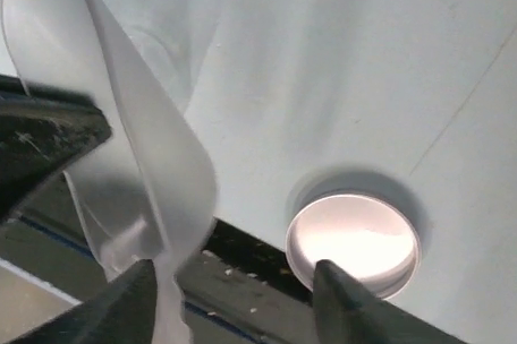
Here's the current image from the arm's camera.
the translucent scoop located at (142, 186) forward distance from tips along the approach axis ... 4.0 cm.
the translucent scoop located at (142, 186) horizontal side vs hand ... Left.
